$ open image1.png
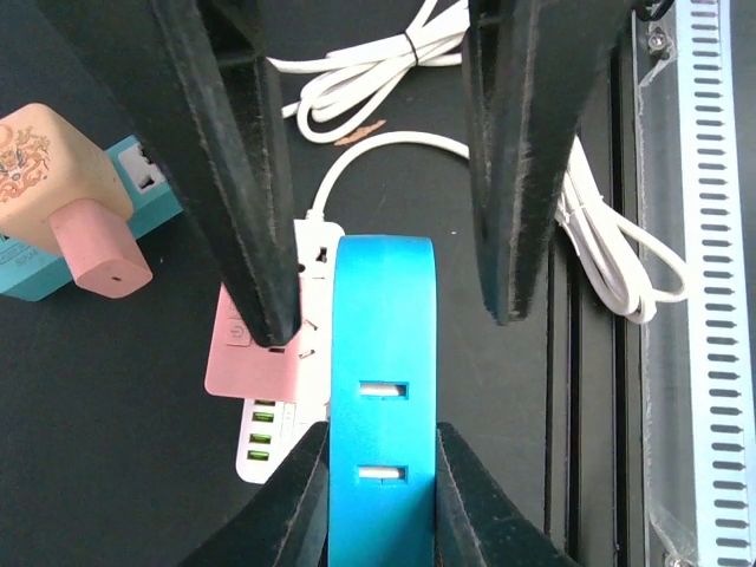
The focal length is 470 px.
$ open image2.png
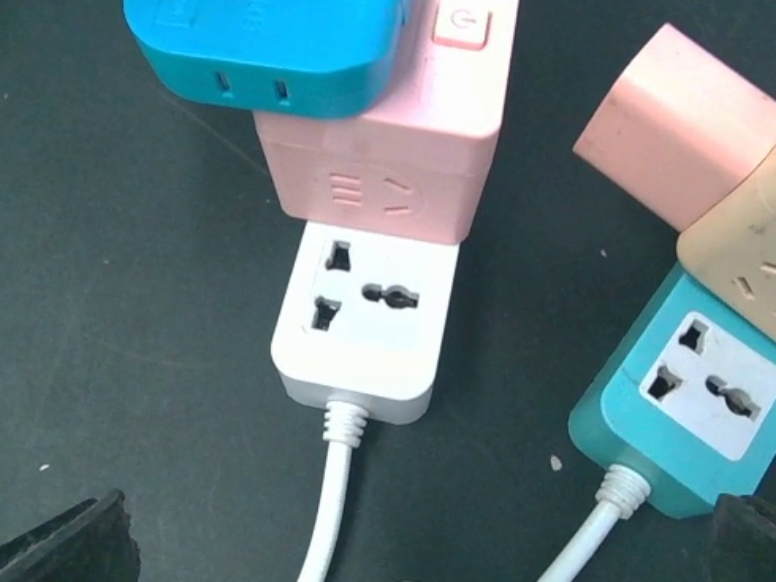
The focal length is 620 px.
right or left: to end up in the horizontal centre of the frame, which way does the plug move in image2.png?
left
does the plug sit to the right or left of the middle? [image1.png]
left
